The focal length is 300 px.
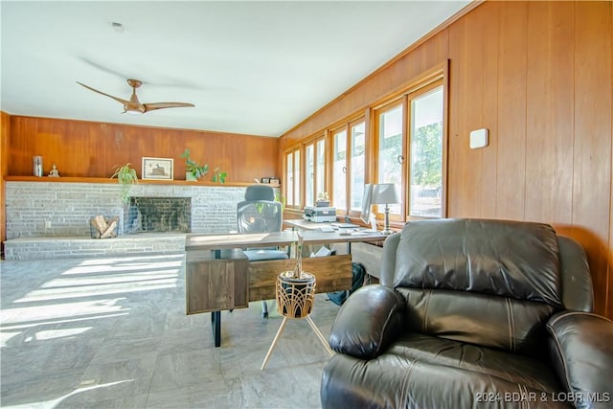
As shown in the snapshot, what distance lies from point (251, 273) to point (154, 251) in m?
4.13

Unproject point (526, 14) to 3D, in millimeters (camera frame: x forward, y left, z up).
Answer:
(1768, -1308, 1128)

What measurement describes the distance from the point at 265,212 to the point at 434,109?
1966 millimetres

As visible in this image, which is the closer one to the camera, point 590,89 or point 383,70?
point 590,89

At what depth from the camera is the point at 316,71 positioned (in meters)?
3.23

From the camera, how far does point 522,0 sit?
1.79 meters

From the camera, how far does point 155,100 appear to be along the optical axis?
169 inches

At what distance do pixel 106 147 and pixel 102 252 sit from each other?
2.12 m

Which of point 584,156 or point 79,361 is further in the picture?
point 79,361

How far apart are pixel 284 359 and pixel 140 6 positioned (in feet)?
8.77

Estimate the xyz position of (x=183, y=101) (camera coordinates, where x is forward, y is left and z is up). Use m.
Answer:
(4.43, 1.84, 1.54)

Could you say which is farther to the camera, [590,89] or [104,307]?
[104,307]

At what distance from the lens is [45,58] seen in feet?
9.84

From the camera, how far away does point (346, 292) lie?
2908mm

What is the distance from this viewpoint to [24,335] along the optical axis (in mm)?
2281

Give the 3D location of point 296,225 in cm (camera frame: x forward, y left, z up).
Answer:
(370, 13, -26)

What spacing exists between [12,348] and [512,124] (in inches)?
145

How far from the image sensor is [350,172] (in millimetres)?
3893

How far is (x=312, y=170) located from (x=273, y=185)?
1.92 metres

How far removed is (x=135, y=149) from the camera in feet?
19.9

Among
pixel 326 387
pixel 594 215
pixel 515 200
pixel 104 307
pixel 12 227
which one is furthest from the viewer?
pixel 12 227

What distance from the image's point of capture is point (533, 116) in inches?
68.1

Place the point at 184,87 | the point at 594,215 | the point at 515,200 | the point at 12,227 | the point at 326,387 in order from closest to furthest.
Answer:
the point at 326,387
the point at 594,215
the point at 515,200
the point at 184,87
the point at 12,227
